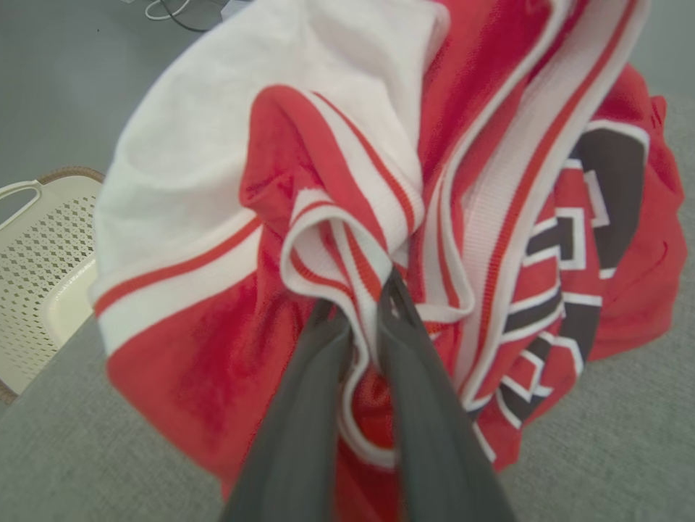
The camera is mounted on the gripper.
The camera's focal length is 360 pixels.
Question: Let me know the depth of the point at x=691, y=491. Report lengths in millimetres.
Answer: 101

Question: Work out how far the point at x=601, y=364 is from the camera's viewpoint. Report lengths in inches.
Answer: 4.8

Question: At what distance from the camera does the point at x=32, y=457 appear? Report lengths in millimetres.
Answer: 144

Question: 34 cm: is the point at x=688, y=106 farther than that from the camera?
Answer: no

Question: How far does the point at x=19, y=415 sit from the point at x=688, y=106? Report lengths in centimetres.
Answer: 38.6

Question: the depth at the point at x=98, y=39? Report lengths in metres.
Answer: 1.060

